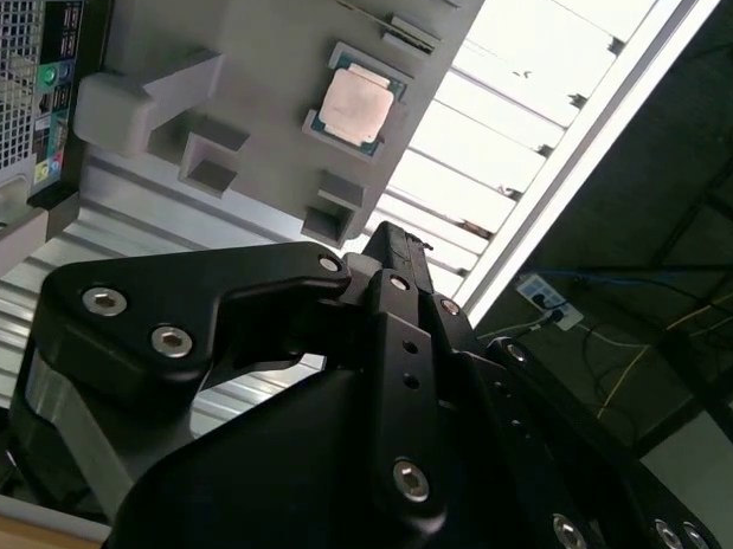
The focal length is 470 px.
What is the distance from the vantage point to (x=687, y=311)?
54.50 inches

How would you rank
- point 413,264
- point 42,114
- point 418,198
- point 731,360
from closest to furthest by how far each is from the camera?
1. point 413,264
2. point 42,114
3. point 418,198
4. point 731,360

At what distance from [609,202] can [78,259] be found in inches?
48.45

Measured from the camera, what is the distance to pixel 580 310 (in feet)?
4.58

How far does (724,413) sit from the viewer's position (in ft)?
3.83

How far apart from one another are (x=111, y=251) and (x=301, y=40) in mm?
245

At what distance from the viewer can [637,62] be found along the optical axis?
317mm

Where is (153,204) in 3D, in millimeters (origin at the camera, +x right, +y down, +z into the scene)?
(-175, -58, 382)

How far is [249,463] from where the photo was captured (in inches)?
2.47

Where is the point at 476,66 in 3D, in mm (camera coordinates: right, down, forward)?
(76, -144, 323)

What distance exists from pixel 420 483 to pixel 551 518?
0.068 feet

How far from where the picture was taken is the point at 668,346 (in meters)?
1.42

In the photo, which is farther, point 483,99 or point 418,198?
point 418,198

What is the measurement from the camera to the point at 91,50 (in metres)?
0.31

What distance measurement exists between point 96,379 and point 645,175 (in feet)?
4.54

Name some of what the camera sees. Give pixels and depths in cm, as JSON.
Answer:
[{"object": "cpu", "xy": [357, 105], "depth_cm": 31.8}, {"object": "tray", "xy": [258, 63], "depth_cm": 31.9}]

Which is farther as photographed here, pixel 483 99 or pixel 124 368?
pixel 483 99

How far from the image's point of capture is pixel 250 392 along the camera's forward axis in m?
0.47
